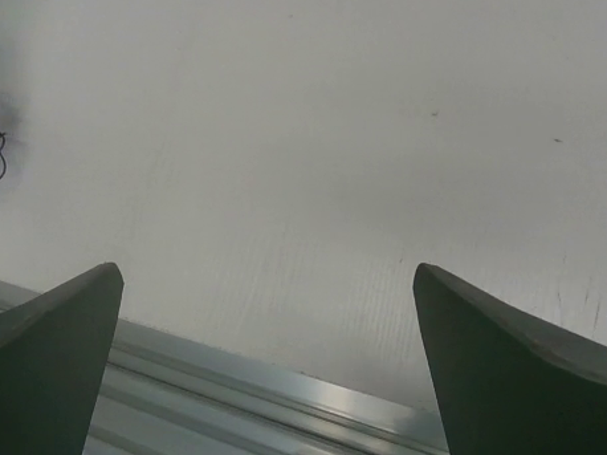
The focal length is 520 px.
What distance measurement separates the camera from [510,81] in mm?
363

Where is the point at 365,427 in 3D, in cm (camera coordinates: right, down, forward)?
(3.9, 12.8, 33.8)

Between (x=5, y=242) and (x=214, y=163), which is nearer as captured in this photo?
(x=214, y=163)

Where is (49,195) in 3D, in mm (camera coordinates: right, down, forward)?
(-223, -29, 439)

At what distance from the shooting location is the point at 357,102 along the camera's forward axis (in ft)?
1.27

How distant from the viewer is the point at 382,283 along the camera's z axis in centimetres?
35.5

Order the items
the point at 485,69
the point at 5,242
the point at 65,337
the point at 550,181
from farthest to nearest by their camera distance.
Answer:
the point at 5,242 → the point at 485,69 → the point at 550,181 → the point at 65,337

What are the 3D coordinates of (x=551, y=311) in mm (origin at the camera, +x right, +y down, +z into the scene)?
(152, 51, 327)

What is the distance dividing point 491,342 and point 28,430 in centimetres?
8.8

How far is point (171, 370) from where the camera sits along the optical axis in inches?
14.90

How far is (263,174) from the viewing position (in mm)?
393

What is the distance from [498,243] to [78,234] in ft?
1.07

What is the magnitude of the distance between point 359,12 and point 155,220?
22.9 cm

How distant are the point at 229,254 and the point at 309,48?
0.569 ft

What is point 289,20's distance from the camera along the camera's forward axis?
1.367 feet

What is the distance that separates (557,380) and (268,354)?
298 millimetres

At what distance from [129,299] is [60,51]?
25.5 cm

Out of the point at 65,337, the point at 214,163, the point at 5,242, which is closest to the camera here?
the point at 65,337

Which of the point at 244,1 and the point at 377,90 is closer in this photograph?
the point at 377,90

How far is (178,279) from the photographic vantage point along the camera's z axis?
0.39 meters

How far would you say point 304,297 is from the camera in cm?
36.5

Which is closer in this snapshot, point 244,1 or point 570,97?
point 570,97

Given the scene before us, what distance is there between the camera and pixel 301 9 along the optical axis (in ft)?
1.36
